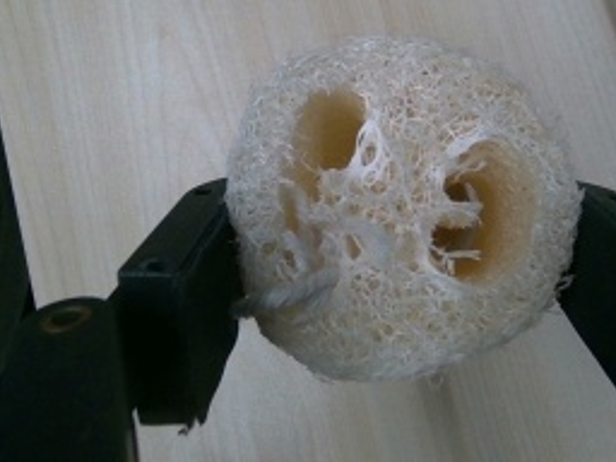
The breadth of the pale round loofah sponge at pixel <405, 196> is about 2 inches.
